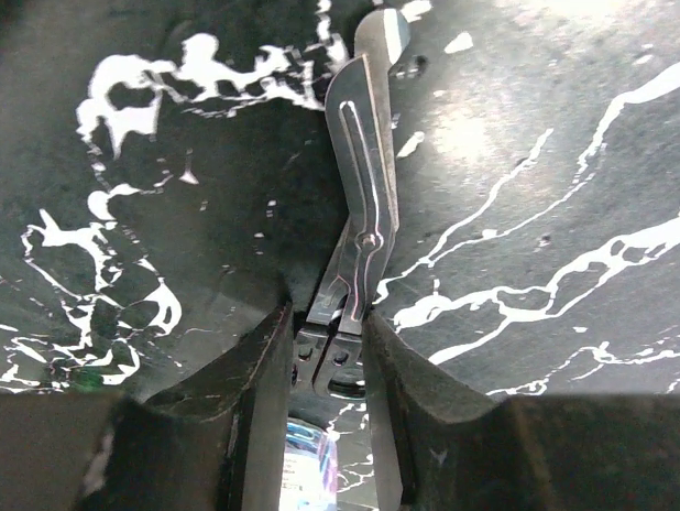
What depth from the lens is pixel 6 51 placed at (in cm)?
8.9

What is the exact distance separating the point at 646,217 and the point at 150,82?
0.129 metres

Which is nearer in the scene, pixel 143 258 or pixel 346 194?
pixel 346 194

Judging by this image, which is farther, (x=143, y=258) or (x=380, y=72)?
(x=143, y=258)

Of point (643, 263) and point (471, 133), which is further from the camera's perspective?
point (643, 263)

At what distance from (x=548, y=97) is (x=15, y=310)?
0.179 meters

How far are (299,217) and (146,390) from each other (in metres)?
0.124

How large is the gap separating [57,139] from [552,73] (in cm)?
11.5

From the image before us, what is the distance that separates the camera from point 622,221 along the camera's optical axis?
11.8 centimetres

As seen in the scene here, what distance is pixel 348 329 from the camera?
148mm

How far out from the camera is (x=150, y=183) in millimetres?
112

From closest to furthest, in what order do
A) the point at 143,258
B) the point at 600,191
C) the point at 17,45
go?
1. the point at 17,45
2. the point at 600,191
3. the point at 143,258

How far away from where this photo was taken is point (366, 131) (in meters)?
0.097

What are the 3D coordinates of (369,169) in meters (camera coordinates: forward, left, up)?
(0.104, -0.007, 0.021)

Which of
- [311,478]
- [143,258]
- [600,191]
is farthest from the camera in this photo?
[311,478]

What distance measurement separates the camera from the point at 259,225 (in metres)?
0.121

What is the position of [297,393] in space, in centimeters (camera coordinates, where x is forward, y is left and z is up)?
(18.6, 1.8, -6.0)

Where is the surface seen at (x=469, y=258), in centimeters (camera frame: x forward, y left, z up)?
(12.9, -3.8, -0.1)

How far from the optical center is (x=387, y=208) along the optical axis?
112mm

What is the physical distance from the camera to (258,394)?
0.077m

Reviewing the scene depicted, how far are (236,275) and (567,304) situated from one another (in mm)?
108

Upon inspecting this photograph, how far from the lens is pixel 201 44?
0.088 metres

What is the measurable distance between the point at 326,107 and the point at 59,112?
62 mm
